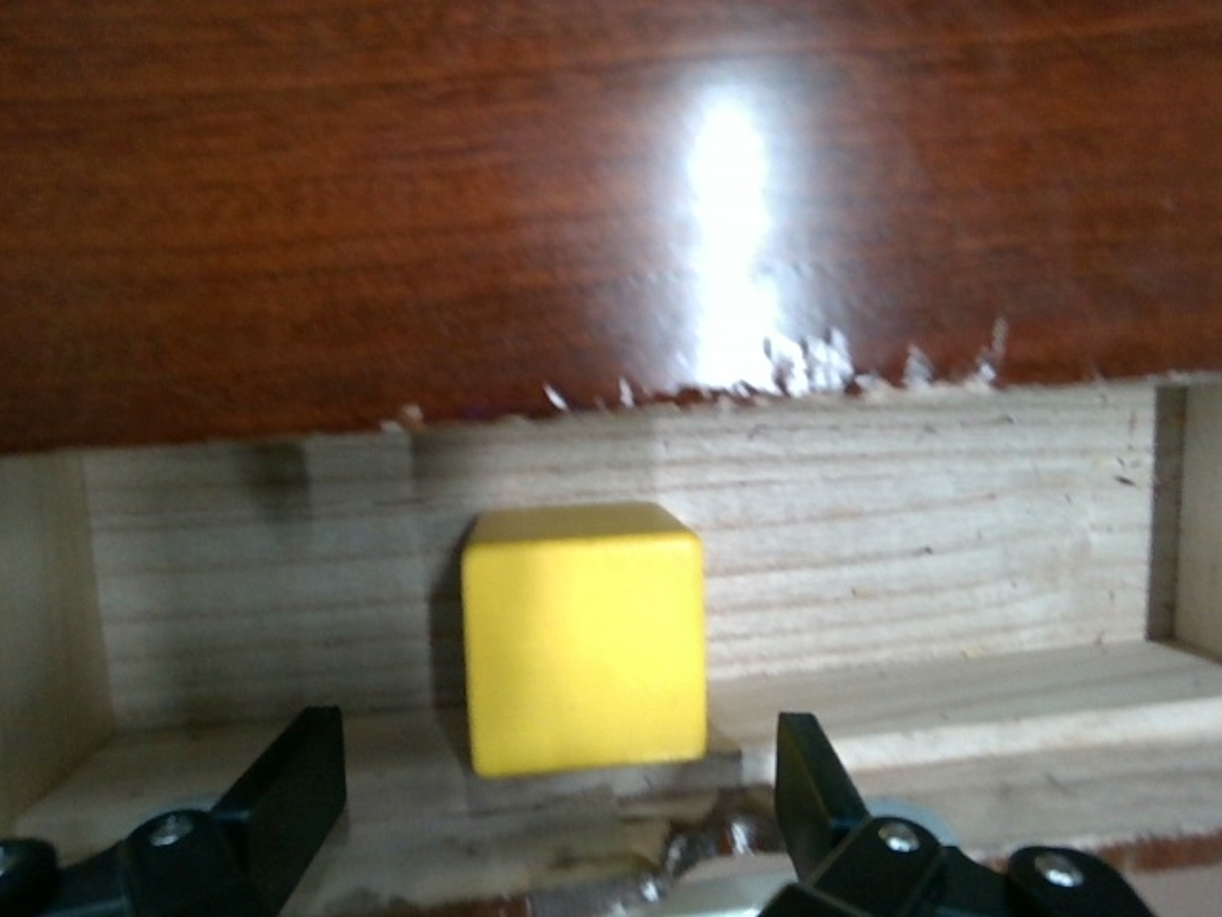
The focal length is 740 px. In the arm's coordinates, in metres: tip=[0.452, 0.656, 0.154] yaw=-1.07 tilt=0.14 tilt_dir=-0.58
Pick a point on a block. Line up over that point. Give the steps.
Block: pixel (583, 637)
Spot straight below the gripper: (567, 730)
Offset right in the picture: about 0.004 m
Offset up in the picture: about 0.023 m
Picture right, in the arm's axes = (cos(yaw), sin(yaw)) = (cos(-1.07), sin(-1.07)) = (0.480, -0.877)
Picture up, in the arm's axes = (-sin(yaw), cos(yaw)) = (0.877, 0.480)
Move = offset right * picture right + offset up * picture up = 0.004 * (0.480, -0.877) + 0.023 * (0.877, 0.480) = (0.022, 0.008) m
New position = tip + move = (0.452, 0.656) + (0.022, 0.008) = (0.474, 0.664) m
Distance to move = sqrt(0.022^2 + 0.008^2) = 0.023 m
Lined up already (within 0.02 m)? 0.023 >= 0.02, so no
